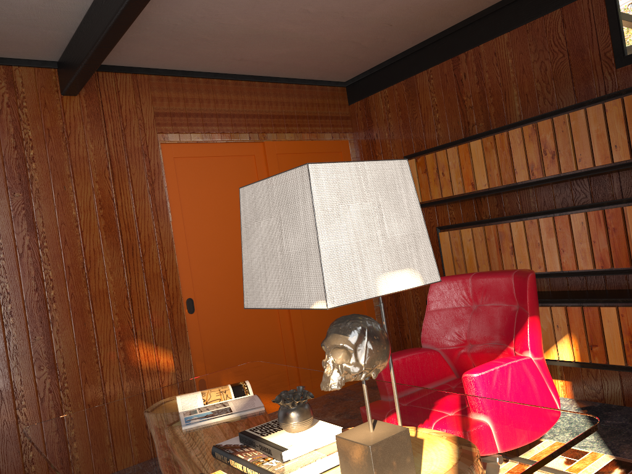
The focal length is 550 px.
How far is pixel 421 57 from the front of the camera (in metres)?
4.10

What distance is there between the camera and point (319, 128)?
4.60 metres

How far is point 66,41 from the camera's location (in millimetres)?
3138

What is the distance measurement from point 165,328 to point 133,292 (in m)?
0.32

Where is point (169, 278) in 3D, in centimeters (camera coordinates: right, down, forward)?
(-99, 28, 370)

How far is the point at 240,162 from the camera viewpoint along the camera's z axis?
4.18m

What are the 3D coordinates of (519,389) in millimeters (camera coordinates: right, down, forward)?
(785, 590, 2113)

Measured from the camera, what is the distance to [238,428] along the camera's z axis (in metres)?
1.85

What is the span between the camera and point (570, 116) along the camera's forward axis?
116 inches

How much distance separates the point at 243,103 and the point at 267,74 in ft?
1.04

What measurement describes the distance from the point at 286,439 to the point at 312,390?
2.35 feet

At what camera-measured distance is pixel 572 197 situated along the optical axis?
3315 millimetres

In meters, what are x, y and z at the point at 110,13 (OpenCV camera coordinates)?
(-0.95, -1.03, 2.52)

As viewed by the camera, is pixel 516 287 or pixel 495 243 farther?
pixel 495 243

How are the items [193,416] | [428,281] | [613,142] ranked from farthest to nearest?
[613,142], [193,416], [428,281]

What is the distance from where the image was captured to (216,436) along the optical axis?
1807 millimetres

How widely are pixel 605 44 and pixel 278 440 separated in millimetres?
2848

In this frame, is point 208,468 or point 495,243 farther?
point 495,243

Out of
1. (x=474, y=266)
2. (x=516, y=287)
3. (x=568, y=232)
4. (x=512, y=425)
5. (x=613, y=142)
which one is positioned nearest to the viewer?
(x=512, y=425)

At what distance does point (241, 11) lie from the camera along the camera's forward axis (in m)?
3.09

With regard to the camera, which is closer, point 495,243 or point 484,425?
point 484,425

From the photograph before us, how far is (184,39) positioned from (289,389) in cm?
225

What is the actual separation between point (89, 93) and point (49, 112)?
286 millimetres
